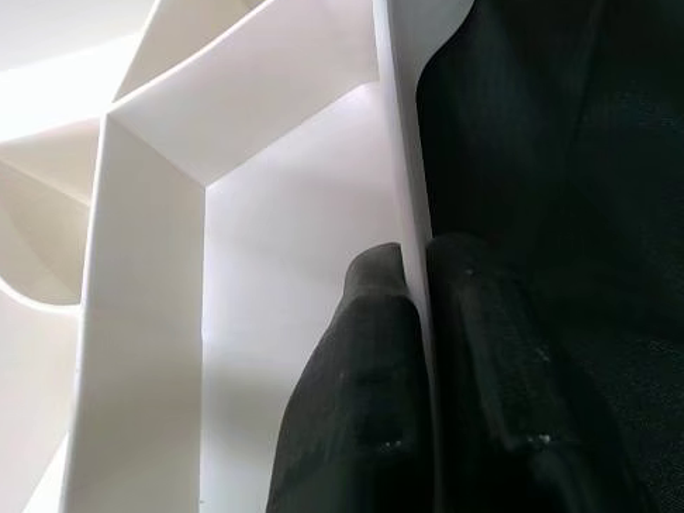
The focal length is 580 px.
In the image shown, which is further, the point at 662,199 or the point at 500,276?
the point at 662,199

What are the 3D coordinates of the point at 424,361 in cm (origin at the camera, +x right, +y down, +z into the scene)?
(0.9, 1.2, 6.6)

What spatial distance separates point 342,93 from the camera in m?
0.14

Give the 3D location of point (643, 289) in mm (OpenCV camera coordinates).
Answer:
(63, 7, 116)

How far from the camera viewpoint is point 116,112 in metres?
0.13

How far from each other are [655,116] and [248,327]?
108 mm

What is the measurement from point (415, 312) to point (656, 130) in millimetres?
94

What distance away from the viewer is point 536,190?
13.2cm

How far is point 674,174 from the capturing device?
0.406 ft

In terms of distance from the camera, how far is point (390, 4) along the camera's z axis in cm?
10.1

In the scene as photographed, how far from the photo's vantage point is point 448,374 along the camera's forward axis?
68mm

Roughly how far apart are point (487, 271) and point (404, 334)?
0.60 inches

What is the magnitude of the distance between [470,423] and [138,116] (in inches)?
4.27

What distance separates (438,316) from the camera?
0.240 ft

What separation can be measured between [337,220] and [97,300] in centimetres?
5.3

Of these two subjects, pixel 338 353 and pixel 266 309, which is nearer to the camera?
pixel 338 353

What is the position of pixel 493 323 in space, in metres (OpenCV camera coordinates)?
(0.017, 0.008, 0.065)

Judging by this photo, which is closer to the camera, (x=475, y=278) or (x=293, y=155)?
(x=475, y=278)

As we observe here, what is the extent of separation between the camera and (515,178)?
0.443ft

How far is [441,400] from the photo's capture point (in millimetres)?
70

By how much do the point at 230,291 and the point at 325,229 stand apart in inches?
1.11
